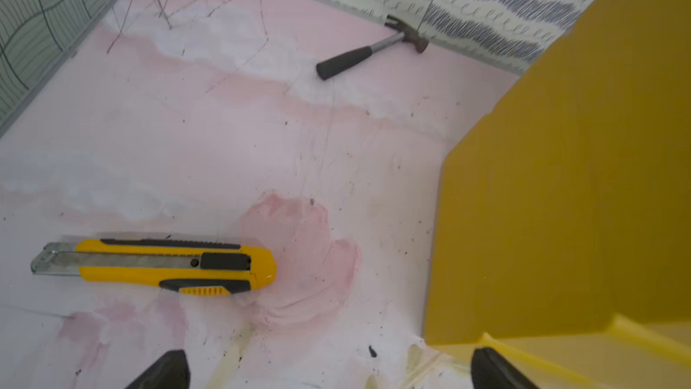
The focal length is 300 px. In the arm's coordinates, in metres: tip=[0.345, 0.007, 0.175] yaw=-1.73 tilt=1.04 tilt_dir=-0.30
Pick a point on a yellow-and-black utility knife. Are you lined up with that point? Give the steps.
Yellow-and-black utility knife: pixel (159, 265)
Going straight down, the gripper lands at: (287, 383)
Offset right in the image ≈ -0.098 m
Offset up in the image ≈ 0.068 m
Image right, in the arm's axes = (cos(yaw), sin(yaw)) = (cos(-1.73), sin(-1.73)) = (-0.159, -0.987)
Image up, in the arm's axes = (-sin(yaw), cos(yaw)) = (0.987, -0.159)
Move = offset right × image right + offset up × image up = -0.098 × (-0.159, -0.987) + 0.068 × (0.987, -0.159) = (0.083, 0.086) m
Goal = tip + move = (0.345, 0.007) + (0.083, 0.086) = (0.428, 0.093) m
Distance to move = √(0.083² + 0.086²) = 0.120 m
Lined up (within 0.02 m)? 0.120 ≥ 0.02, so no
